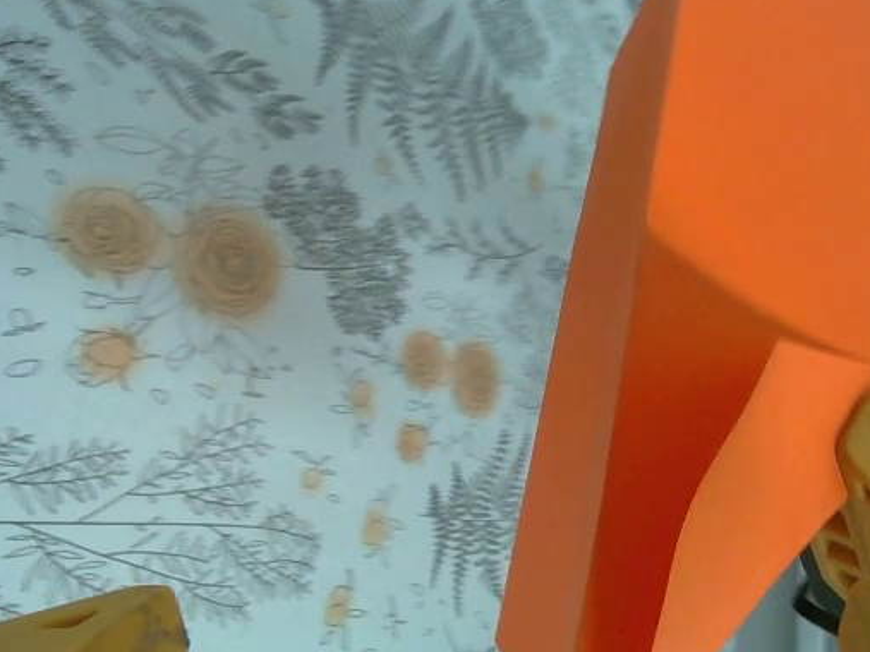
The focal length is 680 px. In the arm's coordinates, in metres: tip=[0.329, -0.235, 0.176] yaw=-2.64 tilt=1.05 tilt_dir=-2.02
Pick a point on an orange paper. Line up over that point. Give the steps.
Orange paper: at (785, 235)
Spot straight below the gripper: (36, 523)
Gap right in the image ≈ 0.070 m
Gap up in the image ≈ 0.064 m
Image right, in the arm's axes = (cos(yaw), sin(yaw)) = (cos(-2.64), sin(-2.64)) = (-0.877, -0.481)
Image up, in the arm's axes = (-sin(yaw), cos(yaw)) = (0.481, -0.877)
Move = gap right × image right + gap up × image up = 0.070 × (-0.877, -0.481) + 0.064 × (0.481, -0.877) = (-0.031, -0.090) m
Goal = tip + move = (0.329, -0.235) + (-0.031, -0.090) = (0.298, -0.325) m
Length of the move = √((-0.031)² + (-0.090)²) = 0.095 m
Lined up before the move (within 0.02 m)? 0.095 ≥ 0.02, so no
